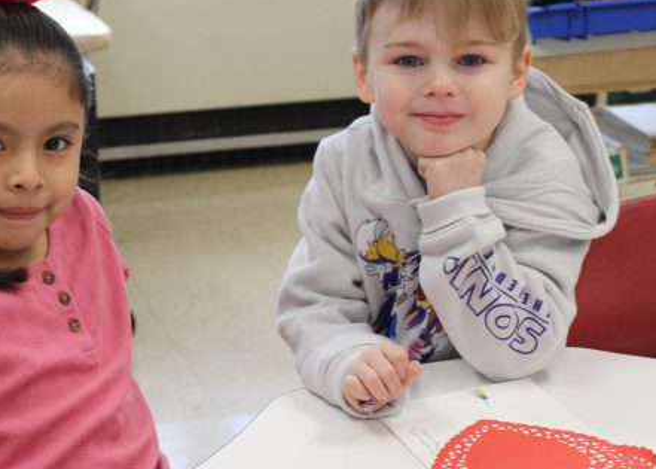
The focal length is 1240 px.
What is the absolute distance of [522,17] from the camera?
1.32m

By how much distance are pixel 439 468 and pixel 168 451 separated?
149 cm

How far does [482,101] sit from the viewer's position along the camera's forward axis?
4.27ft

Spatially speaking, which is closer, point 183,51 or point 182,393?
point 182,393

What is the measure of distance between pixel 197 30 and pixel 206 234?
2.58ft

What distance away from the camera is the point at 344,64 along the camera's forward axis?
4.35m

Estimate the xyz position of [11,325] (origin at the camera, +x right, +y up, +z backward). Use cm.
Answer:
(-30, -9, -117)

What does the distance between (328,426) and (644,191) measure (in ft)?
5.43

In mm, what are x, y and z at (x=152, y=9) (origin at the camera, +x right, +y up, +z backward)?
(-579, 741, -4077)

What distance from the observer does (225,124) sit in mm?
4353

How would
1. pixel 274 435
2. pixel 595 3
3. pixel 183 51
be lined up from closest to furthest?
pixel 274 435, pixel 595 3, pixel 183 51

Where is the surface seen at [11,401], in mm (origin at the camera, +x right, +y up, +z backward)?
(-303, -159, -1171)

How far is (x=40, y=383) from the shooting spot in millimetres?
1188

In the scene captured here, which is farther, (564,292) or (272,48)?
(272,48)

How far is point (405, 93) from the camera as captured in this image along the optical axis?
129cm

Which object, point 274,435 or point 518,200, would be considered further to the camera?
point 518,200

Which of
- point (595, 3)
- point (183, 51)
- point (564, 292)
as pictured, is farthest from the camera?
point (183, 51)

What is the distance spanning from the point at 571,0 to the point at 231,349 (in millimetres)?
1130

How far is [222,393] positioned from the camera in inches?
108

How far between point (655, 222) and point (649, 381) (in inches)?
11.9

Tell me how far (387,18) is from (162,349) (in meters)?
1.80

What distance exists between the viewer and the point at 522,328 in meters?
1.24

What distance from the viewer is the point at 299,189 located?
13.5ft
